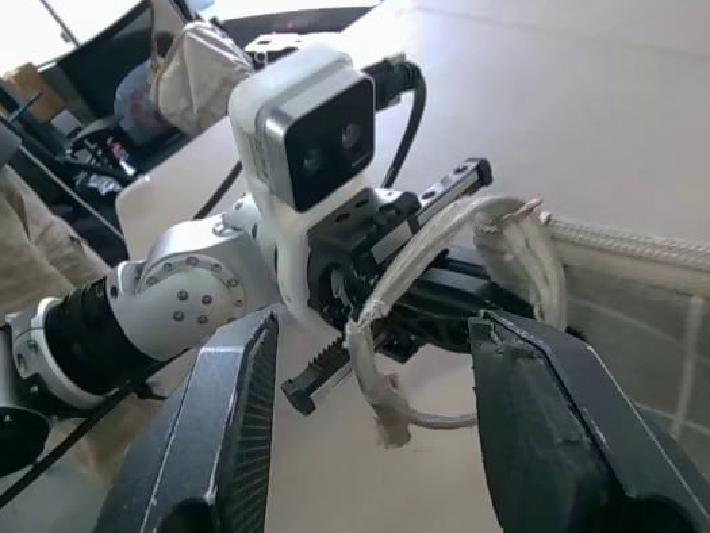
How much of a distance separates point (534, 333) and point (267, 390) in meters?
0.042

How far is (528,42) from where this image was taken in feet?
1.428

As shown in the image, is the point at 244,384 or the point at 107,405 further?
the point at 107,405

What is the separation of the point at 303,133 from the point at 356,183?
1.44 inches

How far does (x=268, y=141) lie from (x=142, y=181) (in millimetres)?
545

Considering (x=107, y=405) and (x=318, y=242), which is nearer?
(x=318, y=242)

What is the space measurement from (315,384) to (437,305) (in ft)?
0.162

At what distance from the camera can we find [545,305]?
0.427 ft

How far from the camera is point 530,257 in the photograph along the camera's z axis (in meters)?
0.128

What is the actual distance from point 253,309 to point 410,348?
9.8 centimetres

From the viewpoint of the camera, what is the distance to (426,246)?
5.72 inches

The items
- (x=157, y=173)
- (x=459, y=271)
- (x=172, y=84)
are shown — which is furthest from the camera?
(x=172, y=84)

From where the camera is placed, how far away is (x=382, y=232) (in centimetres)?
19.2

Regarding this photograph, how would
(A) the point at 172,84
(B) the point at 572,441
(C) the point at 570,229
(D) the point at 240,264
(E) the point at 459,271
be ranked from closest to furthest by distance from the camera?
(B) the point at 572,441
(C) the point at 570,229
(E) the point at 459,271
(D) the point at 240,264
(A) the point at 172,84

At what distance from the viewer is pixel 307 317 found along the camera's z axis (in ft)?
0.710

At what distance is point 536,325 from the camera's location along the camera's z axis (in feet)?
0.282

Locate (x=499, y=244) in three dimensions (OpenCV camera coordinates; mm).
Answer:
(35, -5, 131)

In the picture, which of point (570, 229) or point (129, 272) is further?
point (129, 272)

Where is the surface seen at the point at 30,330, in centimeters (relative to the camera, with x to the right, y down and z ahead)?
(-16.9, 3.3, 26.5)

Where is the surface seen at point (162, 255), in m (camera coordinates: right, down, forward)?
(-0.091, -0.005, 0.247)

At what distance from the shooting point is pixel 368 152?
0.195 metres

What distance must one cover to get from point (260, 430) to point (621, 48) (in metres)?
0.397

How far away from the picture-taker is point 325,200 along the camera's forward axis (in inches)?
7.82
